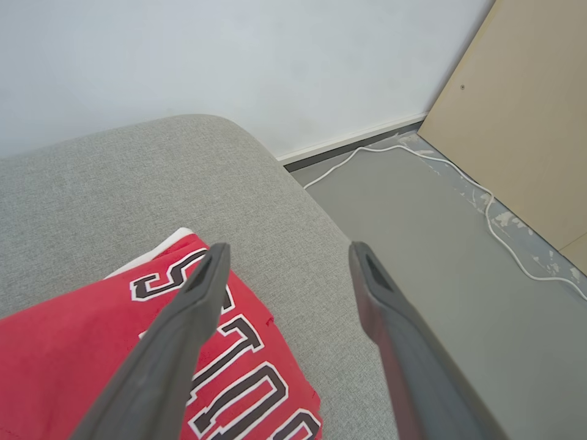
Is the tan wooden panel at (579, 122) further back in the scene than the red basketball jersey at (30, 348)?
Yes.
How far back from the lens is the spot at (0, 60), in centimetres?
34.2cm.
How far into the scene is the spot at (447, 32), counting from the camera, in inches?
29.8in.
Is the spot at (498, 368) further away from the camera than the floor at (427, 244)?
No.
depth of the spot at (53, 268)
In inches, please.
9.5in.
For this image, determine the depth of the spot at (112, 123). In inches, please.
18.6in.
